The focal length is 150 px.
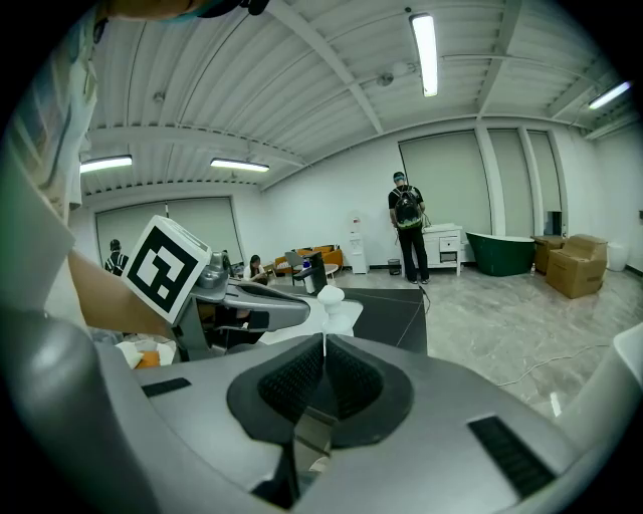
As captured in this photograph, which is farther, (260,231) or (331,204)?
(260,231)

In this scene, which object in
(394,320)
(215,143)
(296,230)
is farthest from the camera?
(296,230)

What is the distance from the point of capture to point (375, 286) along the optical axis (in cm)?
254.5

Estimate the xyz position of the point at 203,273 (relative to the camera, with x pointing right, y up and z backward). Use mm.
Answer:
(-115, -13, -121)

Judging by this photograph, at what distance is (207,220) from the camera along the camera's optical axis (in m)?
3.47

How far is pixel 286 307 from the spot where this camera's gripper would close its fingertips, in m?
0.06

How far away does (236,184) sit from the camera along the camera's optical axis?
388.4 cm

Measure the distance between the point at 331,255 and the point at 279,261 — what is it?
1.59 m

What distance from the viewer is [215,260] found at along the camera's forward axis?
0.498 ft

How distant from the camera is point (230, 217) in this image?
3993 millimetres

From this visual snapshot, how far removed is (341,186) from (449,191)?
7.657 feet

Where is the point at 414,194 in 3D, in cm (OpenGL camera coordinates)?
(130.3, 96.3, -191.0)

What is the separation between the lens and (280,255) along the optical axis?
486.8 centimetres

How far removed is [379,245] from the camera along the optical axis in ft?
10.60

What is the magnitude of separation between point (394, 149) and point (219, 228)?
4.80 m

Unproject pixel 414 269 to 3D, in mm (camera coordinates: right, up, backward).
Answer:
(1500, -154, -2315)

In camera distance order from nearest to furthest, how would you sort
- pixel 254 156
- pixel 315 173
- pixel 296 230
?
pixel 254 156, pixel 315 173, pixel 296 230

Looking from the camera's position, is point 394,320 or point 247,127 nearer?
point 394,320

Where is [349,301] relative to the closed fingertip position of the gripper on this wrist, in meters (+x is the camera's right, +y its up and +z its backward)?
(0.103, -0.110, -0.473)

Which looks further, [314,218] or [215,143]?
[314,218]

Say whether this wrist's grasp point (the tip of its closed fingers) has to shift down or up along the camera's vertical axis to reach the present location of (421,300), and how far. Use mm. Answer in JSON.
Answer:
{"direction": "down", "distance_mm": 82}

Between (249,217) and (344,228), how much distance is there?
295.1 centimetres

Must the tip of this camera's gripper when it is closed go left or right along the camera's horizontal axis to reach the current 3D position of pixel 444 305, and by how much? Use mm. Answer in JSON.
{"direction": "right", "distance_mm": 1482}

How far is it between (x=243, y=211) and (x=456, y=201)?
5395 millimetres

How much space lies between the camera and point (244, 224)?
13.800 feet

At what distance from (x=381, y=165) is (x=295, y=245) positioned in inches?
120.77

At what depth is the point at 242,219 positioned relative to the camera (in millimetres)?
4140
